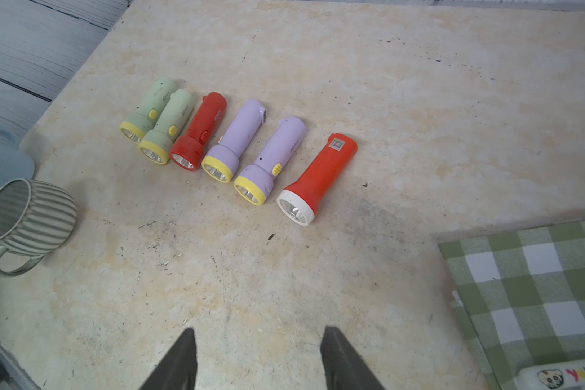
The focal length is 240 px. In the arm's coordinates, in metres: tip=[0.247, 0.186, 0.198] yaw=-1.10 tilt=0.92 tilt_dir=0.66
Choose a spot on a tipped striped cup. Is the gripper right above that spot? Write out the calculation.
Tipped striped cup: at (29, 220)
Spot straight below the gripper: (304, 323)
Offset right in the picture ≈ -0.345 m
Offset up in the picture ≈ 0.111 m
Picture right, in the arm's axes = (cos(yaw), sin(yaw)) = (cos(-1.10), sin(-1.10)) = (0.454, -0.891)
Picture up, in the arm's axes = (-sin(yaw), cos(yaw)) = (0.891, 0.454)
Move = offset right × picture right + offset up × picture up = -0.345 × (0.454, -0.891) + 0.111 × (0.891, 0.454) = (-0.058, 0.358) m
Goal = tip + move = (0.247, 0.186) + (-0.058, 0.358) = (0.189, 0.544) m
Distance to move = √((-0.058)² + 0.358²) = 0.363 m
Lined up (within 0.02 m)? 0.363 ≥ 0.02, so no
